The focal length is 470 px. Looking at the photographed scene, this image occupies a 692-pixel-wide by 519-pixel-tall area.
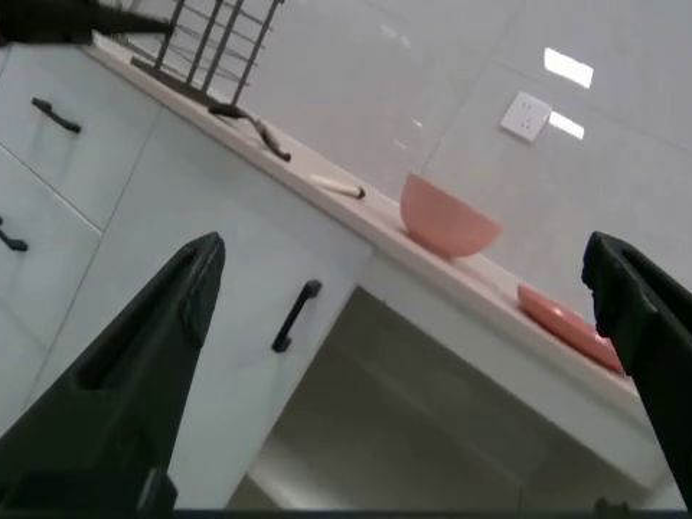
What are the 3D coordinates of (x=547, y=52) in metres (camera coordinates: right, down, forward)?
(0.436, -0.450, 0.999)

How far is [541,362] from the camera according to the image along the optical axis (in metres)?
0.456

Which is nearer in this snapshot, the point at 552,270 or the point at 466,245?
the point at 466,245

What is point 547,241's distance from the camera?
99.9 centimetres

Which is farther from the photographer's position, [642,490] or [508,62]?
[508,62]

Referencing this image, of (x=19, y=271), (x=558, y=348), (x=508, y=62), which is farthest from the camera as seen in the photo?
(x=508, y=62)

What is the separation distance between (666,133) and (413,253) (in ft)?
2.412

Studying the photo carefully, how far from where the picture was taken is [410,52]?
44.79 inches

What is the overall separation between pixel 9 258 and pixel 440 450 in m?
0.832

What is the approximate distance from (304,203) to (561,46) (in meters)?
0.765

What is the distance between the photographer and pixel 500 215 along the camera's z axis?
40.85 inches

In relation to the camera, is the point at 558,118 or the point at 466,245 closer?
the point at 466,245

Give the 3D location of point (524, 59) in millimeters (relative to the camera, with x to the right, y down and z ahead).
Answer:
(393, -442, 1022)

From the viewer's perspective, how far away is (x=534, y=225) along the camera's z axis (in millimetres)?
1011

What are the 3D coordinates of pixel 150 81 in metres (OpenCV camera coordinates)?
(-0.283, -0.258, 0.696)

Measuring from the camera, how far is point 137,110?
71.4cm

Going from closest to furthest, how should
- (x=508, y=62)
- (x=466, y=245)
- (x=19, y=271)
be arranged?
(x=466, y=245) → (x=19, y=271) → (x=508, y=62)

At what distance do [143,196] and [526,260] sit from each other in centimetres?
76.6

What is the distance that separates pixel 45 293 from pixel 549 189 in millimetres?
975

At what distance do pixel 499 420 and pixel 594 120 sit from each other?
0.646m

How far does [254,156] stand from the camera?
603mm

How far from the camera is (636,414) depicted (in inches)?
16.16

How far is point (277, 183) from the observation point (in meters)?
0.594
